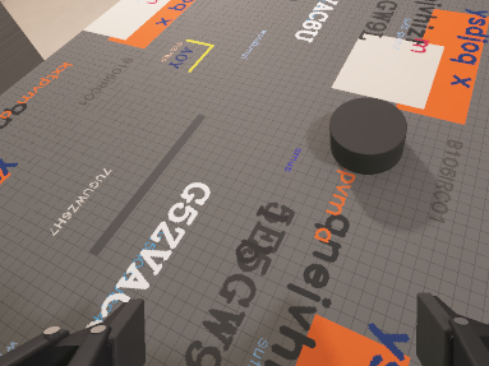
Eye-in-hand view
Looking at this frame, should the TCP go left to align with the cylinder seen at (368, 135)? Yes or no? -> No.
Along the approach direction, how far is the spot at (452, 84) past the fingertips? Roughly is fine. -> 7 inches.
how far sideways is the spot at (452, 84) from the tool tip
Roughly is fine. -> 6 inches to the right.
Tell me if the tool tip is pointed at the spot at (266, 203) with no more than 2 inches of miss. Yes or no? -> Yes.
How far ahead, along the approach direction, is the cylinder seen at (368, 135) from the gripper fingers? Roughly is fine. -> 5 inches.
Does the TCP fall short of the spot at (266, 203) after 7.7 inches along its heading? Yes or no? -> No.
